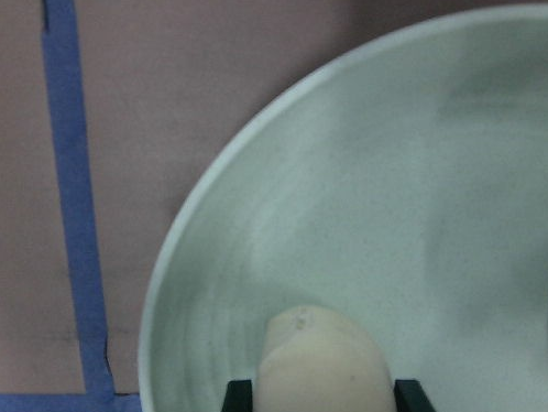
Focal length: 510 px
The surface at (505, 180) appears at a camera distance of 0.146 metres.
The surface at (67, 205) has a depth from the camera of 0.157 metres.
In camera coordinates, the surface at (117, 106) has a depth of 0.148 metres.
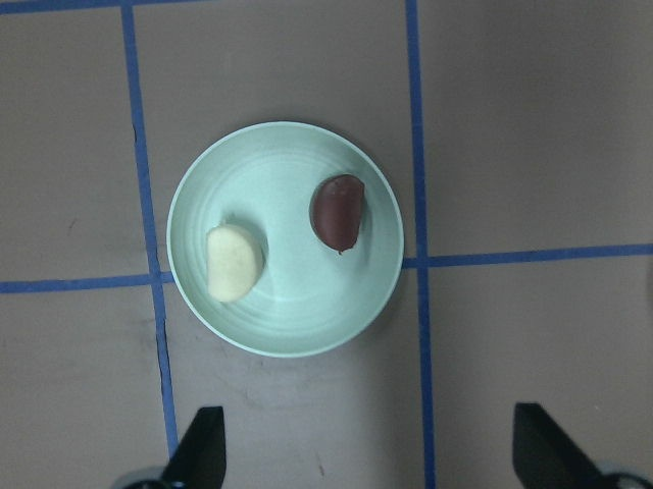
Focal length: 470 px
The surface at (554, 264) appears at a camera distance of 0.431 metres.
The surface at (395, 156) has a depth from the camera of 0.419 metres.
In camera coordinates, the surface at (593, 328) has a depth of 0.439 metres.
